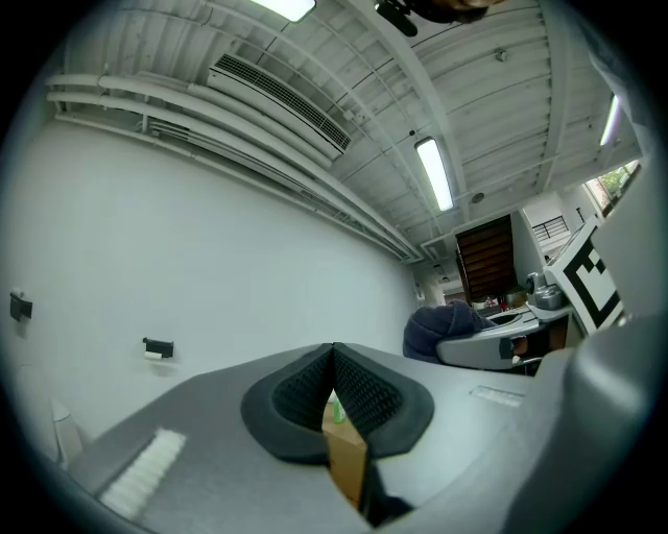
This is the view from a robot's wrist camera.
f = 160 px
How much farther away does the point at (379, 261) sit than the point at (308, 296), in m?
Answer:
1.35
Give me the direct distance from the point at (379, 302) to the point at (335, 126). Measure in m.
Answer:
2.32
Please identify which of the point at (379, 302) and the point at (394, 163) is nearest the camera.
Answer:
point at (394, 163)
Camera distance of the point at (255, 326), in m?
Answer:
1.03
Of the point at (386, 290) and the point at (335, 126), which sits deeper in the scene?
Answer:
point at (386, 290)
